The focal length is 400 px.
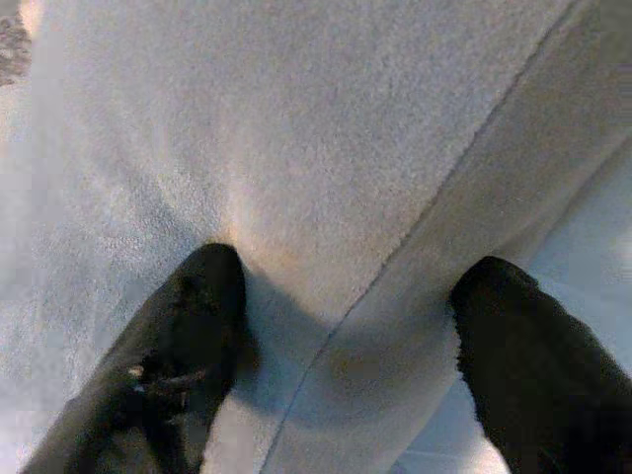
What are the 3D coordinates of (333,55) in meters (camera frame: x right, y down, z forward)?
(0.003, -0.029, 0.065)

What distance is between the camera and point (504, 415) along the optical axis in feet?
0.24

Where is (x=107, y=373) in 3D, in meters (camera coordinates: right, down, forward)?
(-0.032, 0.022, 0.061)

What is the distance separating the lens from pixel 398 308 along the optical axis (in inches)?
3.18

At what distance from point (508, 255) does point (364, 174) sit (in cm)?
4.2

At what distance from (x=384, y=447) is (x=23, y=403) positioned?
104 millimetres

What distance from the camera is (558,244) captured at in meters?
0.10

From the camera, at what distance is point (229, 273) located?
0.08 metres

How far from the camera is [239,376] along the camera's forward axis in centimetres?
9.1

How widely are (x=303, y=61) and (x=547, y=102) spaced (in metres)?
0.04

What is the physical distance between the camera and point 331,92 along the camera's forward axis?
0.07 metres

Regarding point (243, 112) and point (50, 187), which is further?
point (50, 187)

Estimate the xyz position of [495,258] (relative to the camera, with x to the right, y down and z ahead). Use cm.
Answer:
(3.7, 0.6, 8.3)

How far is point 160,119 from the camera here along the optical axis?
8.6 cm

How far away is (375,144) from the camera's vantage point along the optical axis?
0.07 m

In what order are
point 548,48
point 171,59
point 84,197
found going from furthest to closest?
point 84,197 → point 171,59 → point 548,48

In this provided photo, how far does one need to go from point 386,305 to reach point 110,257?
0.07 meters

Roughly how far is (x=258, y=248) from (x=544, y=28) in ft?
0.20

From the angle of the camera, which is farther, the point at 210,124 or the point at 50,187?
the point at 50,187

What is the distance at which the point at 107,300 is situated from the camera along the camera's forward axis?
10.7 centimetres

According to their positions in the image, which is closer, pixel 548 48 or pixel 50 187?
pixel 548 48

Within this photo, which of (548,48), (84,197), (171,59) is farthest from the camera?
(84,197)

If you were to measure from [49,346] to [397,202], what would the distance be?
10.9cm
